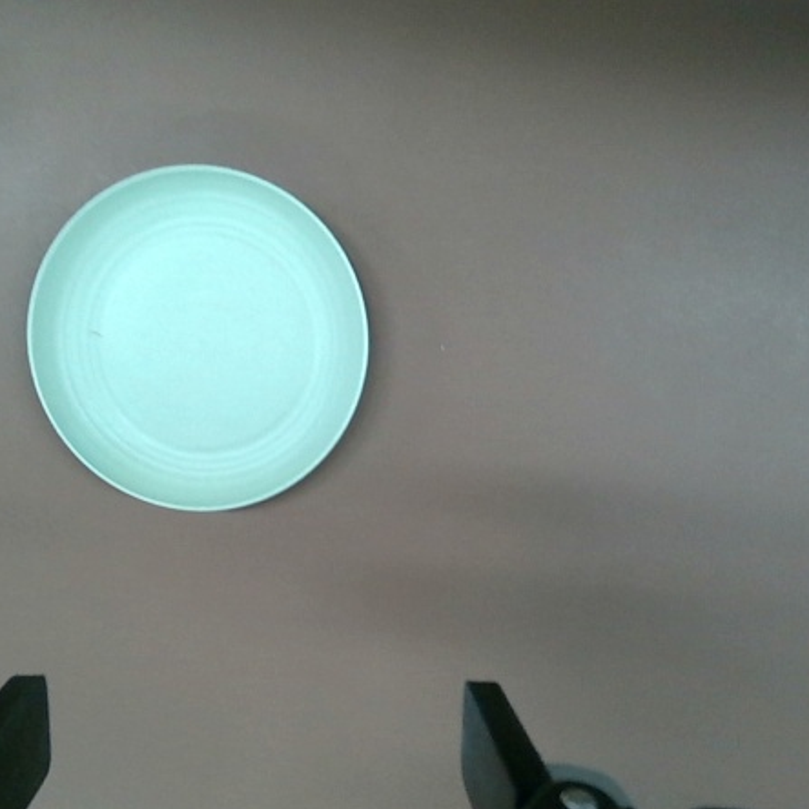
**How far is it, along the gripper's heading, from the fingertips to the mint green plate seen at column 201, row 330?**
Roughly 33.6 cm

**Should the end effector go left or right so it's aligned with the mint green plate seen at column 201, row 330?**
Left

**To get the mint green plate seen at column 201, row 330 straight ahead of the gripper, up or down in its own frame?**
Up

